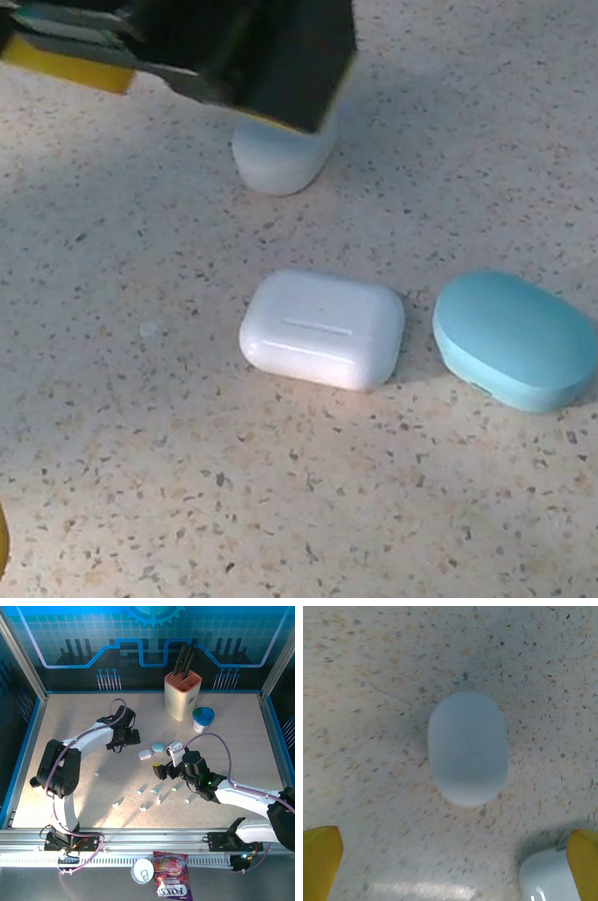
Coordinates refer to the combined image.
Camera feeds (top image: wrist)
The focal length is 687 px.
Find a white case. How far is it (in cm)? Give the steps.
Location: (322, 329)
Edge pixels: (245, 312), (399, 346)
Size in pixels = √((399 − 245)² + (346 − 312)²) = 158 px
Real size ≈ 5.9 cm
Depth = focal length × real size ÷ size in pixels = 687 × 5.9 ÷ 158 = 25.7 cm
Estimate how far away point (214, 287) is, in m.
0.29
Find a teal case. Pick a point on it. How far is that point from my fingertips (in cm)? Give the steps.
Where the fingertips would meet: pixel (343, 514), depth ≈ 9.3 cm
Teal case: pixel (516, 340), depth ≈ 23.7 cm
Forward = object depth − fingertip depth = 23.7 − 9.3 = 14.4 cm
Right of the fingertips ≈ 6.2 cm
Down from the fingertips ≈ -0.7 cm
Straight-line distance = √(forward² + right² + down²) = √(14.4² + 6.2² + (-0.7)²) = 15.7 cm
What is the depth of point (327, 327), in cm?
24.9
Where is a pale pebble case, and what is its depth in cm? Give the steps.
Location: (282, 159)
Edge pixels: (234, 161), (331, 148)
Size in pixels = √((331 − 234)² + (161 − 148)²) = 98 px
Real size ≈ 4.7 cm
Depth = focal length × real size ÷ size in pixels = 687 × 4.7 ÷ 98 = 32.9 cm
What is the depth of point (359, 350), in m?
0.24
